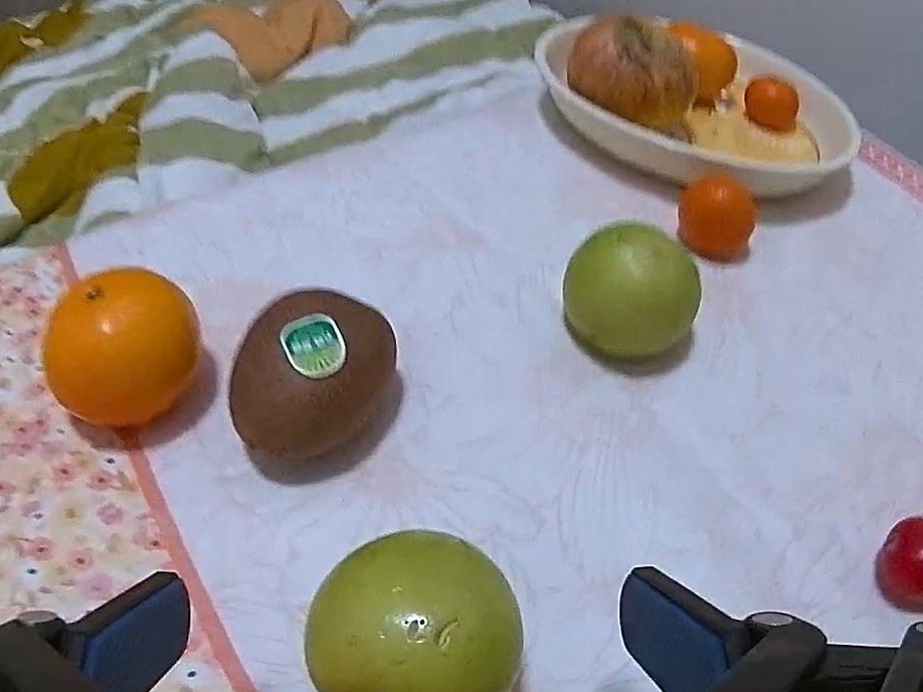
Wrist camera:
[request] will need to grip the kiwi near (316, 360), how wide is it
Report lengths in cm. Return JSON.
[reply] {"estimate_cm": 4.8}
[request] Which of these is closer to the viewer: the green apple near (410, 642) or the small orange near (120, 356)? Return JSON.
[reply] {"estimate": "green apple"}
